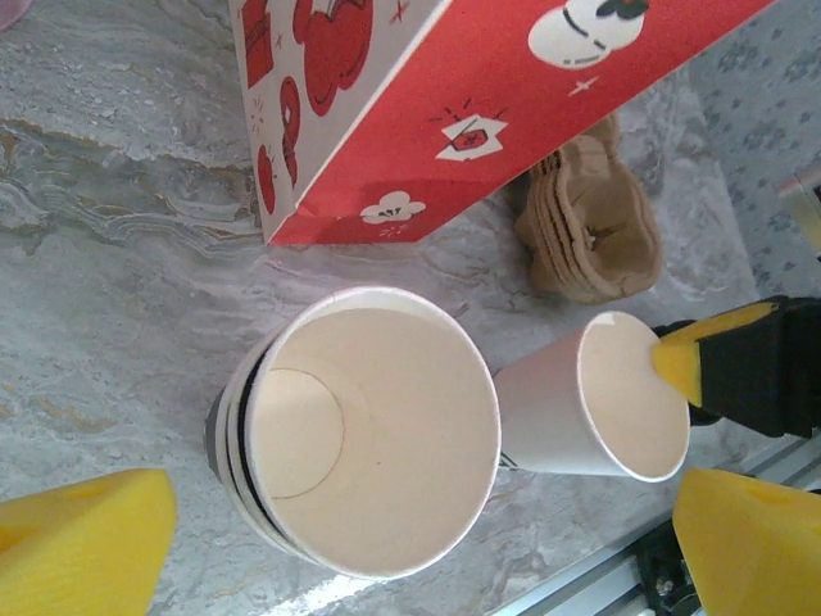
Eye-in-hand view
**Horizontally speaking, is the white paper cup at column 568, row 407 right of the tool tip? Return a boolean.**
True

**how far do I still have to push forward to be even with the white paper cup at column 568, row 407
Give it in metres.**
0.129

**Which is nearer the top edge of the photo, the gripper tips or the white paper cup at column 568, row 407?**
The white paper cup at column 568, row 407

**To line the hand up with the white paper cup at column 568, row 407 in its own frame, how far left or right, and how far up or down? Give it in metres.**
right by 0.070; down by 0.075

